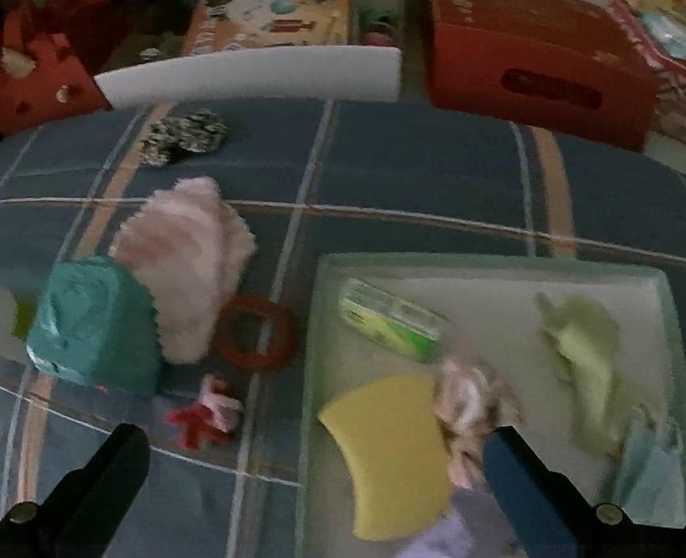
<question>How far from the camera would you say the green cloth at (583, 359) is?</question>
<answer>Roughly 215 mm</answer>
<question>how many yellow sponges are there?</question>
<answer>there's one yellow sponge.</answer>
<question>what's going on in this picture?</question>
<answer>a gripper is over a blue plaid cloth with a pale tray of small items like a yellow sponge and bits of fabric, plus a few loose things beside it and boxes at the back.</answer>
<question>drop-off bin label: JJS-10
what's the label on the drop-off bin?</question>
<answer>the drop-off bin label is JJS-10.</answer>
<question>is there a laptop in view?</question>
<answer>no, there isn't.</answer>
